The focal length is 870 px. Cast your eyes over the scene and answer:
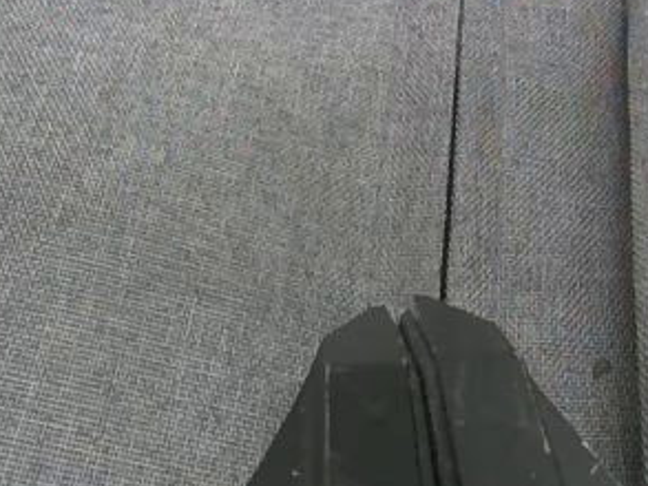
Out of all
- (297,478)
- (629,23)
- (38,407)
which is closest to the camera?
(297,478)

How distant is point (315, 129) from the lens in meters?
0.12

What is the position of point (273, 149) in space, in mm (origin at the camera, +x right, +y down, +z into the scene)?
(-7, -12, 113)

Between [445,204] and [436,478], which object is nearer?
[436,478]

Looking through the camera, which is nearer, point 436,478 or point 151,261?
point 436,478

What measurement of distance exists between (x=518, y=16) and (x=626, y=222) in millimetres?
40

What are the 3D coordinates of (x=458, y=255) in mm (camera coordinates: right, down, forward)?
(16, 2, 105)

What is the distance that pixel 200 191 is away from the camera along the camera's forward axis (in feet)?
0.36

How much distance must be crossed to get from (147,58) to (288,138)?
2.4cm

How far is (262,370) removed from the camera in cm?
9.5

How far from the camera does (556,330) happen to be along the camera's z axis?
98mm

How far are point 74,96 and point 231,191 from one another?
27mm

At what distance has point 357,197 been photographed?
0.361ft

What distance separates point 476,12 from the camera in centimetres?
13.4

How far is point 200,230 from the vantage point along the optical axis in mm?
106

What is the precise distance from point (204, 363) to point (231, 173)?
2.7 centimetres

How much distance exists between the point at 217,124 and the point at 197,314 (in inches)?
1.13

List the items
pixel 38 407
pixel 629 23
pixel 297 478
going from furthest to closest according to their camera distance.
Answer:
pixel 629 23, pixel 38 407, pixel 297 478

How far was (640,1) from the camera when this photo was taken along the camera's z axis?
4.99 inches

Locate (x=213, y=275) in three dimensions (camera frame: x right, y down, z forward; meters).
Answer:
(-0.013, 0.004, 0.102)

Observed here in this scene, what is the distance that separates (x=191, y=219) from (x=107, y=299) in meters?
0.01

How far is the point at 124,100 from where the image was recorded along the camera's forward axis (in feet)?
0.38
